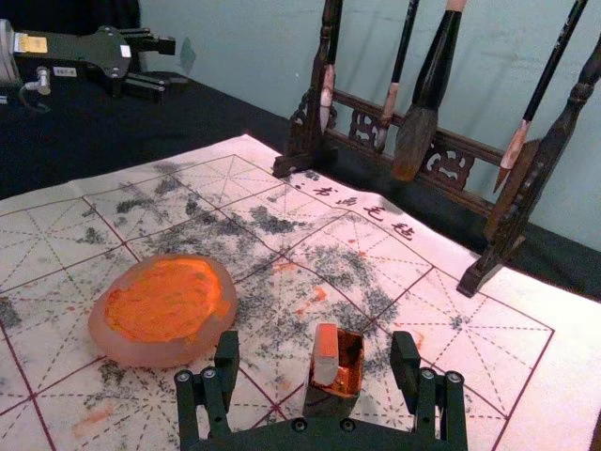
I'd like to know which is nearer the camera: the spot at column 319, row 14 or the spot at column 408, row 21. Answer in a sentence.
Measured from the camera, the closer of the spot at column 319, row 14 and the spot at column 408, row 21 is the spot at column 408, row 21.
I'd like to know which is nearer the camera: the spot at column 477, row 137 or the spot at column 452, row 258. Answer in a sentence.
Measured from the camera, the closer of the spot at column 477, row 137 and the spot at column 452, row 258 is the spot at column 452, row 258.
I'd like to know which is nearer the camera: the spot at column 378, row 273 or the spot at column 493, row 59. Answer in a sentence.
Measured from the camera, the closer of the spot at column 378, row 273 and the spot at column 493, row 59 is the spot at column 378, row 273.
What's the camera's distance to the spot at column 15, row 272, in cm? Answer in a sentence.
The spot at column 15, row 272 has a depth from the camera of 28.8 cm.
